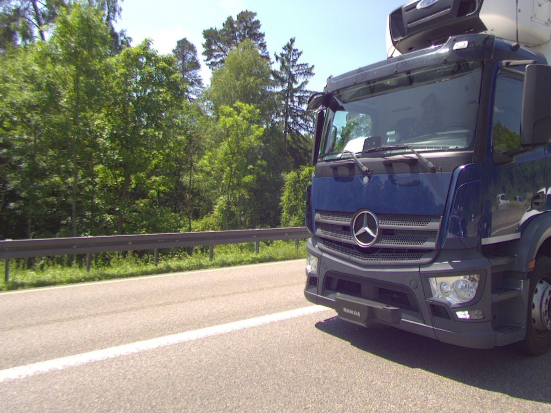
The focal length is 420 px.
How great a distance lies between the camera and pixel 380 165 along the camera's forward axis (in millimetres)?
4086

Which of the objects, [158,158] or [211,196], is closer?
[158,158]

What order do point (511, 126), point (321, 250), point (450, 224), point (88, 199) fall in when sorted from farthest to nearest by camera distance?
point (88, 199) → point (321, 250) → point (511, 126) → point (450, 224)

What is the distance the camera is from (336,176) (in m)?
4.64

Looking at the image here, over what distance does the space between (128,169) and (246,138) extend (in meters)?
8.72

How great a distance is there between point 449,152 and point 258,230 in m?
7.16

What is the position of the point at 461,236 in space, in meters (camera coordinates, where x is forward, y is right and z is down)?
(3.40, 1.56, 0.24)

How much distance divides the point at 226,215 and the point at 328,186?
19.2 meters

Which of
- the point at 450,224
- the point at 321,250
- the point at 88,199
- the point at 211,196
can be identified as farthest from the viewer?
the point at 211,196

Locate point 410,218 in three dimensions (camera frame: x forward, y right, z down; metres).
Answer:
(3.80, 1.26, 0.11)

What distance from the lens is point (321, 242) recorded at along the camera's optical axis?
4845 mm

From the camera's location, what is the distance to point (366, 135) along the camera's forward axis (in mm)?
4457

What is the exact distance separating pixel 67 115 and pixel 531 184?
62.0ft

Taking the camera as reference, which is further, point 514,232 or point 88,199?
point 88,199

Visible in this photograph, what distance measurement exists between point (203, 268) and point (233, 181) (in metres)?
16.7

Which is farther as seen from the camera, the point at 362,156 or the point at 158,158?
the point at 158,158

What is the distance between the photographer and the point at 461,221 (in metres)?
3.41

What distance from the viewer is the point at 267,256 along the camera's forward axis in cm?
1042

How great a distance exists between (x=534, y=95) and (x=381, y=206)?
159 centimetres

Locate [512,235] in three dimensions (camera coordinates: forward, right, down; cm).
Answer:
(360, 212, 25)

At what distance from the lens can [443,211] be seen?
138 inches

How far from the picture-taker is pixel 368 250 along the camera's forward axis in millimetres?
4433

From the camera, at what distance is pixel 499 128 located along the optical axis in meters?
4.14
